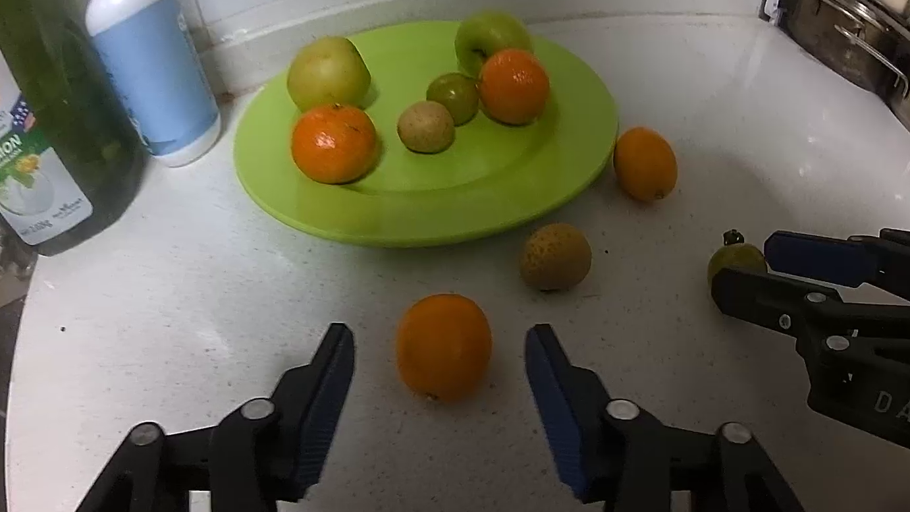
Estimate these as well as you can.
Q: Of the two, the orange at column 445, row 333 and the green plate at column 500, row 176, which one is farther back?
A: the green plate
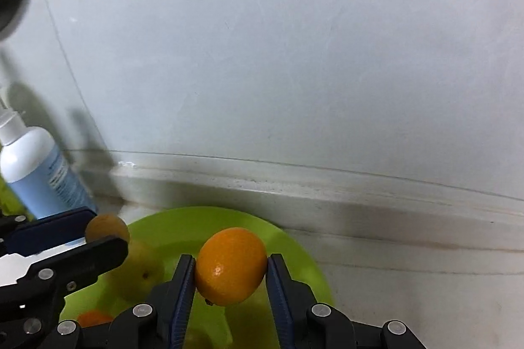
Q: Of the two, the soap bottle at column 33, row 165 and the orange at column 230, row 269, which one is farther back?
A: the soap bottle
